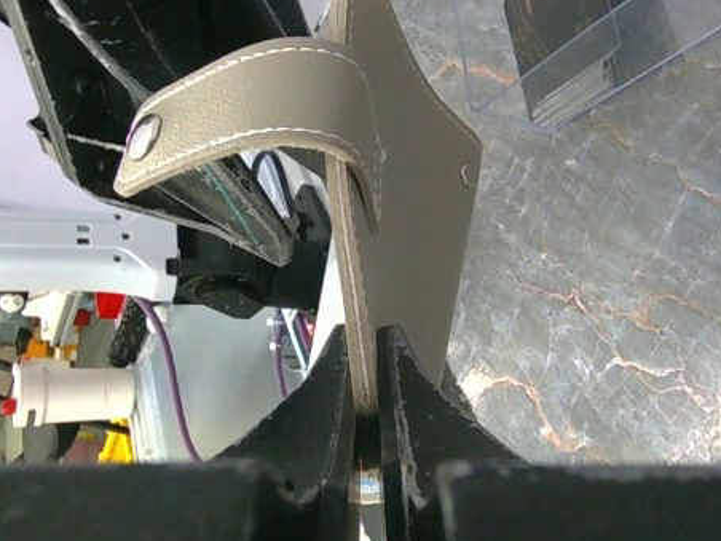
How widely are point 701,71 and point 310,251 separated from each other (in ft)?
1.13

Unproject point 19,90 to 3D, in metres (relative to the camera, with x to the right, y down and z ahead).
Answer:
(-0.356, -0.189, 0.724)

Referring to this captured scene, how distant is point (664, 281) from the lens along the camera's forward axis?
354 millimetres

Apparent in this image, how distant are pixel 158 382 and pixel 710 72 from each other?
822mm

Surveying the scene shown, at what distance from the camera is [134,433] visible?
40.86 inches

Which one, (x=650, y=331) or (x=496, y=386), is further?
(x=496, y=386)

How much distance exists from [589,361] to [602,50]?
17.0 centimetres

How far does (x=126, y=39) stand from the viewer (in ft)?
0.63

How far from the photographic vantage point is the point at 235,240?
0.726 feet

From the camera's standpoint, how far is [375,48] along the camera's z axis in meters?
0.16

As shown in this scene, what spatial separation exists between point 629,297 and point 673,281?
28 mm

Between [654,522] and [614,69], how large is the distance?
15.78 inches

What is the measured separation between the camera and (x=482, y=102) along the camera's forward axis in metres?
0.49

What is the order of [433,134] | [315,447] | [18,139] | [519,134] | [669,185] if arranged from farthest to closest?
[18,139] > [519,134] > [669,185] > [433,134] > [315,447]

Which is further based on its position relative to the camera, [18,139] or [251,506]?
[18,139]

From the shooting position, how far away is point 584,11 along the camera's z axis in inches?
14.63

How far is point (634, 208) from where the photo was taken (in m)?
0.37

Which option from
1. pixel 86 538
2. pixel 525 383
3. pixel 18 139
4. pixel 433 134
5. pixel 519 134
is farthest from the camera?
pixel 18 139

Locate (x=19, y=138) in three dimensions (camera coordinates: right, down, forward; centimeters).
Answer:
(-37.3, -14.5, 76.0)

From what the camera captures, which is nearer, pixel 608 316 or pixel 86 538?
pixel 86 538

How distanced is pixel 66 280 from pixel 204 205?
328mm

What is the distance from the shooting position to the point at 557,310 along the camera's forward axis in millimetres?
410

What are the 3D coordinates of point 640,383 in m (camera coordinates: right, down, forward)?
(0.147, 0.060, 0.359)
